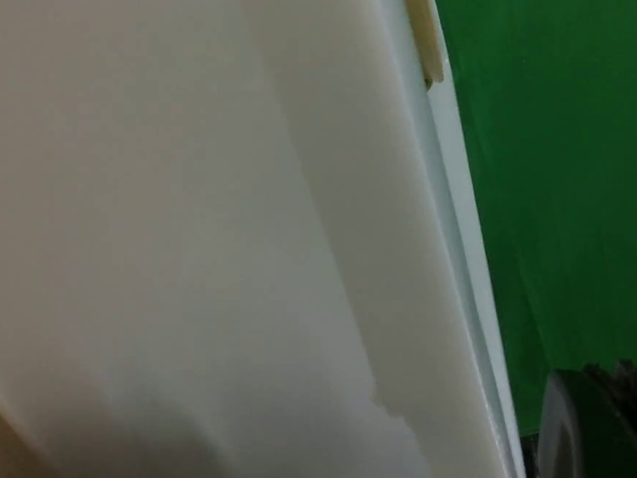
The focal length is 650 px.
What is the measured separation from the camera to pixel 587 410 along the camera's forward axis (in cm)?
9.7

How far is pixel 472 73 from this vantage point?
62.5cm

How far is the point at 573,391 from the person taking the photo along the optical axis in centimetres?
10.3

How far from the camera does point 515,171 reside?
65.1cm

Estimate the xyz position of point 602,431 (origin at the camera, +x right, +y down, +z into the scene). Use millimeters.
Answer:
(41, 28, 91)

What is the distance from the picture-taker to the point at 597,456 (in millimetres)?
86

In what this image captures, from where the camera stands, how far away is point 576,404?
0.10m

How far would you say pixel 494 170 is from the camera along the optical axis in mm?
657

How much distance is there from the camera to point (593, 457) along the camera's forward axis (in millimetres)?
87

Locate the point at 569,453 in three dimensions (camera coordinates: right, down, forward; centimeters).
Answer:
(3.8, 3.3, 9.8)

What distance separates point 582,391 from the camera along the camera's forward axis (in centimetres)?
10.2
